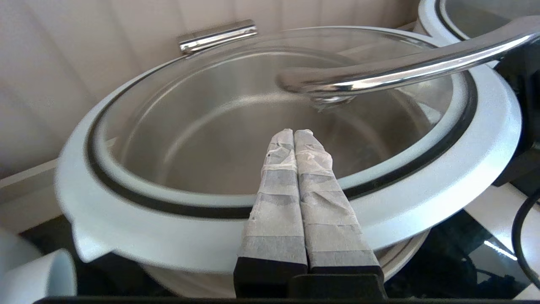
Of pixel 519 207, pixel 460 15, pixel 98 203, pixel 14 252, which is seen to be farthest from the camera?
pixel 460 15

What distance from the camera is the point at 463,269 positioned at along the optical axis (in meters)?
0.310

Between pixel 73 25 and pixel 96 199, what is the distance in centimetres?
29.0

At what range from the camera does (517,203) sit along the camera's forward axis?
0.356 metres

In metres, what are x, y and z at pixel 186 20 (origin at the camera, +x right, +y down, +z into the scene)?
(-0.116, -0.187, 0.378)

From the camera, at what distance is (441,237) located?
33.2 cm

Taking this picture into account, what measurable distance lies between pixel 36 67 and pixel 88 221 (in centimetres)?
31.4

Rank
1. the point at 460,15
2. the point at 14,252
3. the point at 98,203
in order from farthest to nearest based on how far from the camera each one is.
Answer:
the point at 460,15 > the point at 14,252 > the point at 98,203

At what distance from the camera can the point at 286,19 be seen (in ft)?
1.441

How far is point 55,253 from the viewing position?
245 millimetres

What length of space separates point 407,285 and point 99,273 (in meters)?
0.349

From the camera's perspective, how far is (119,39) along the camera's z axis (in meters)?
0.358

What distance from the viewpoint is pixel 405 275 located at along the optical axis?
306mm

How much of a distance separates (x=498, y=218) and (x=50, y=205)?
1.968ft

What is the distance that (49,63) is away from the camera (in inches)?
13.43

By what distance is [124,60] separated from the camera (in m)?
0.378

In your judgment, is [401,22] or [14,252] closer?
[14,252]

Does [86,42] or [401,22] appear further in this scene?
[401,22]

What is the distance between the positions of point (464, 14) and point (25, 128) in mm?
704

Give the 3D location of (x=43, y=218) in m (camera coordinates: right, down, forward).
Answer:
(-0.308, 0.085, 0.371)

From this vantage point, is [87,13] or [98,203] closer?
[98,203]

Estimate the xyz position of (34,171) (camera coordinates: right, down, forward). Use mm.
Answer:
(-340, 22, 395)

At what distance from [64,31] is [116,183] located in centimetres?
28.7
